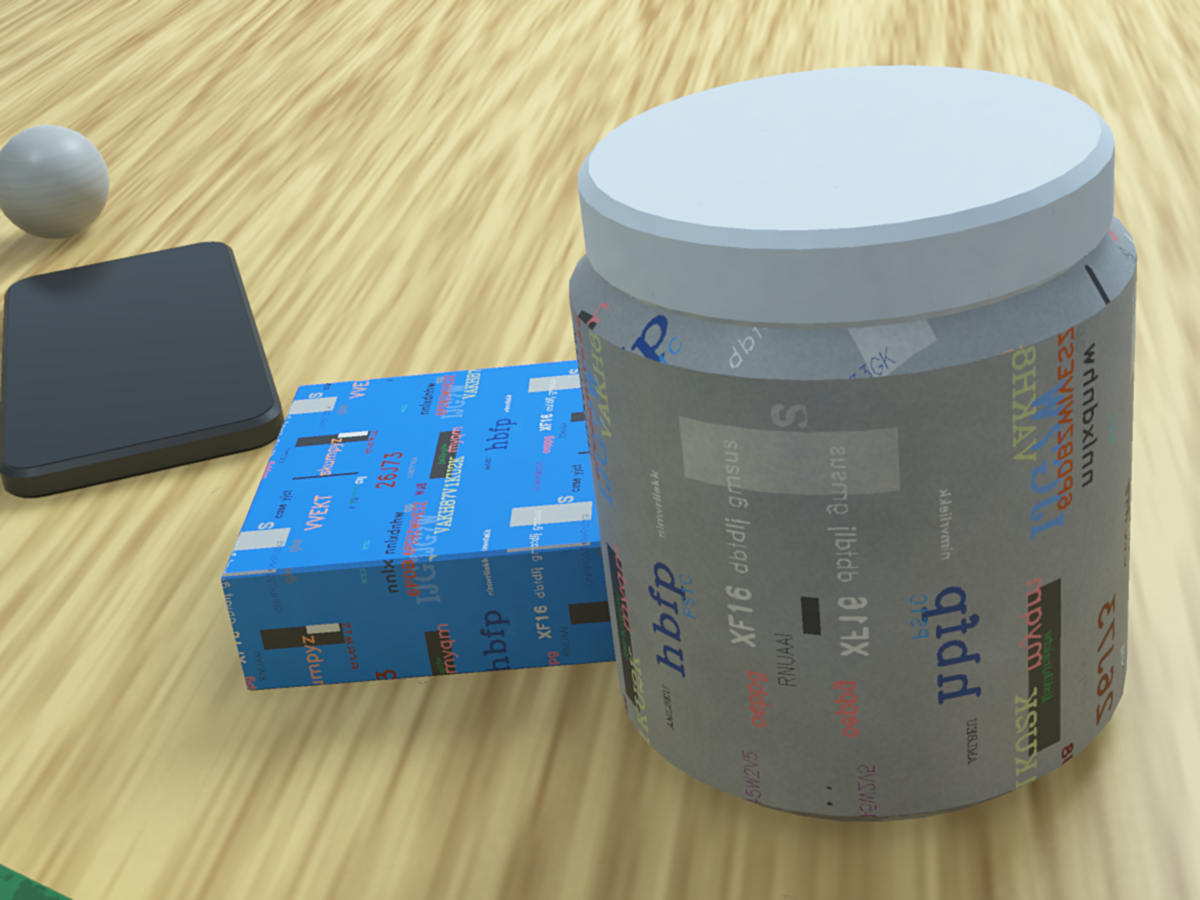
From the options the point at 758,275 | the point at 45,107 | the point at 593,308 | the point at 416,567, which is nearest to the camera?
the point at 758,275

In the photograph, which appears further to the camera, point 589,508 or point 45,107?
point 45,107

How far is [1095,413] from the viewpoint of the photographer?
26.5 cm

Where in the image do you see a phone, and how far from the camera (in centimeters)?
(131, 371), 47.1 centimeters

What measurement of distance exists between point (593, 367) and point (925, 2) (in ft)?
1.706

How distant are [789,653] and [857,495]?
0.098 feet

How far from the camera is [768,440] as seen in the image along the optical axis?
0.838 ft

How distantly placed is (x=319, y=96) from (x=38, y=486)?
335 mm

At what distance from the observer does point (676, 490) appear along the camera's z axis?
0.882 ft

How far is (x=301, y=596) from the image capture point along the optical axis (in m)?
0.334

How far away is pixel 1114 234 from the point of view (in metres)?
0.274

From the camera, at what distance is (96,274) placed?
1.774ft

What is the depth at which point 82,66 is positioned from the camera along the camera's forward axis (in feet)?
2.677

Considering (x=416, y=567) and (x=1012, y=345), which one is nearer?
(x=1012, y=345)

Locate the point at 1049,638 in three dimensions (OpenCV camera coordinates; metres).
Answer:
(0.069, 0.029, 0.275)

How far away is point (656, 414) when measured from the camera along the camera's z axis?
0.870 ft

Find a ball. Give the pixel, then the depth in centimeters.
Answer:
(52, 181), 57.8 centimeters

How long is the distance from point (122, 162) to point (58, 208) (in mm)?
96

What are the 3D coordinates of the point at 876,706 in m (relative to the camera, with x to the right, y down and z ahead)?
(0.042, 0.039, 0.272)
